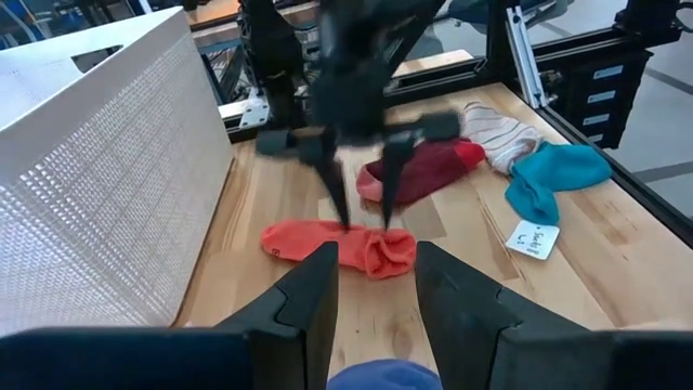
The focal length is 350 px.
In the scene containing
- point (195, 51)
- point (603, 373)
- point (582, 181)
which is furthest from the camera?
point (195, 51)

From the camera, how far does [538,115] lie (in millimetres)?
478

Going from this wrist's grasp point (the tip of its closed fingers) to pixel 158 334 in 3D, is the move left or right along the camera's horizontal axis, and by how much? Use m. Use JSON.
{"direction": "left", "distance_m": 0.029}

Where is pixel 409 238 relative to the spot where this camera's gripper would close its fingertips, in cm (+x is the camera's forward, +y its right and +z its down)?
(22.9, 4.9, 2.0)

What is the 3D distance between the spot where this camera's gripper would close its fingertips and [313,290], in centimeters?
4.2

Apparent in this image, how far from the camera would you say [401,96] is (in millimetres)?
578

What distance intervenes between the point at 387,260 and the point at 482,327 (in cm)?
26.5

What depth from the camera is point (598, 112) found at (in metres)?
0.61

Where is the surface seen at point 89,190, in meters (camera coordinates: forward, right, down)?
(0.248, -0.185, -0.006)

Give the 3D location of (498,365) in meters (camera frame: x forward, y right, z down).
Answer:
(0.060, 0.026, 0.029)

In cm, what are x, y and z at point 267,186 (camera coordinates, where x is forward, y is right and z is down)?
(48.2, -11.1, -1.5)

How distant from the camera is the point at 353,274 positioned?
0.34m

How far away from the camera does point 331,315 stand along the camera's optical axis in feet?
0.29

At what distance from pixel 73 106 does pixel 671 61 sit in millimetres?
3119

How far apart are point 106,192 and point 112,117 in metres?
0.06

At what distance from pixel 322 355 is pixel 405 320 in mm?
232

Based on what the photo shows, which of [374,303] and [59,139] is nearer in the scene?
[59,139]

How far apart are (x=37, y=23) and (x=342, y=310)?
6.31 meters

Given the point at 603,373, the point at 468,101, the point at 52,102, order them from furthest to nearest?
1. the point at 468,101
2. the point at 52,102
3. the point at 603,373

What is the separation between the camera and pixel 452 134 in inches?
10.66

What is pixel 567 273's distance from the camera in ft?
0.95

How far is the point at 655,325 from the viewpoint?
0.25 m

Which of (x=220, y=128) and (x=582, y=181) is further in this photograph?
(x=220, y=128)

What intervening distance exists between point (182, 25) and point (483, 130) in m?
0.41

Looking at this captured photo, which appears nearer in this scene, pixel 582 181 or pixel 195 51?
pixel 582 181

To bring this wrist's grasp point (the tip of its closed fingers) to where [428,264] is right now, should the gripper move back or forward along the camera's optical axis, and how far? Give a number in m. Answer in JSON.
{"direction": "back", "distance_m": 0.020}

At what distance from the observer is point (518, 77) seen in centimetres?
54.3
